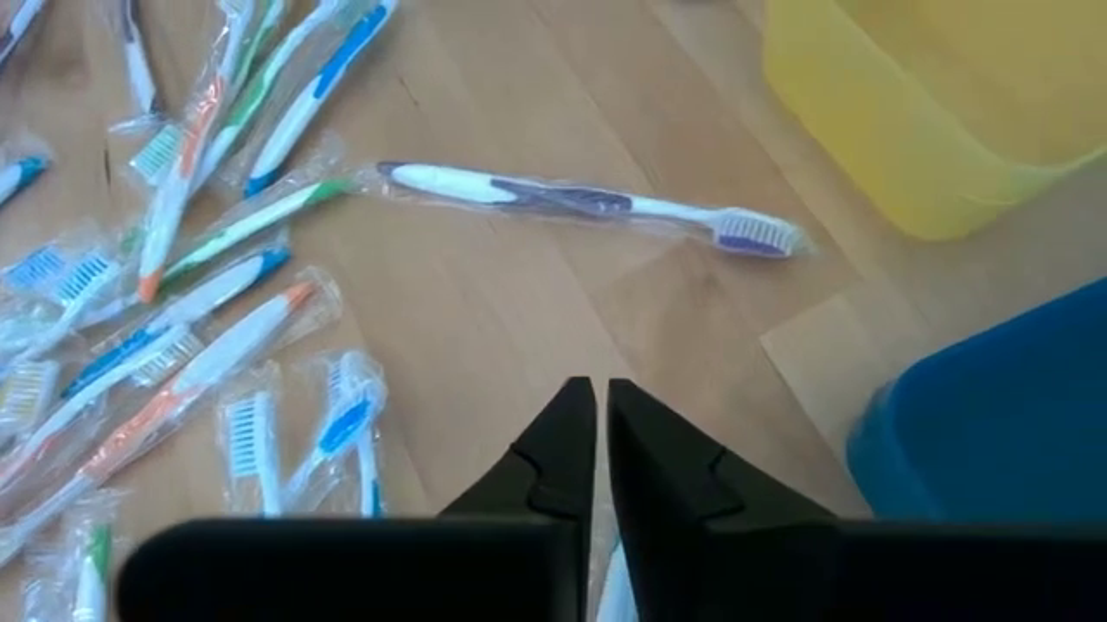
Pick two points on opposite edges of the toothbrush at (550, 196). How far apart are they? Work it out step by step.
Actual size ≈ 18.5 cm
Edge pixels: (377, 166), (803, 242)
Size in pixels = √((803 - 377)² + (242 - 166)²) = 433 px
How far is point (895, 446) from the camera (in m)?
0.135
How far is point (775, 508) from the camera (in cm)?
6.1
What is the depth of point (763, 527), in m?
0.055
